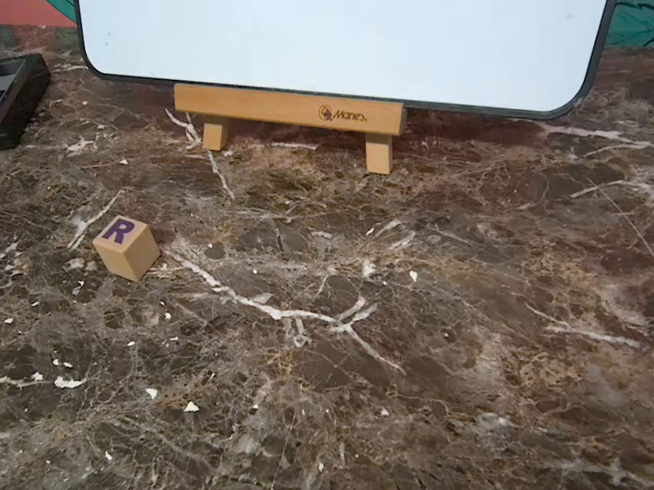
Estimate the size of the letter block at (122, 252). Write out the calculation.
Real size ≈ 4.1 cm
Endpoints: (108, 267), (149, 226)
Apparent size = √((149 − 108)² + (267 − 226)²) = 58 px
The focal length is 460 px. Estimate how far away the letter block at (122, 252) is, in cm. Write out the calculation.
Distance = focal length × real size ÷ apparent size = 460 × 4.1 ÷ 58 = 32.5 cm
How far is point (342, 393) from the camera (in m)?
0.267
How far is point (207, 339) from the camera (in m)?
0.301
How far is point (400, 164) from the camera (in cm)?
38.4
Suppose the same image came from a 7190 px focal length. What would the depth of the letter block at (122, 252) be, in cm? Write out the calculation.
Distance = focal length × real size ÷ apparent size = 7190 × 4.1 ÷ 58 = 508.3 cm
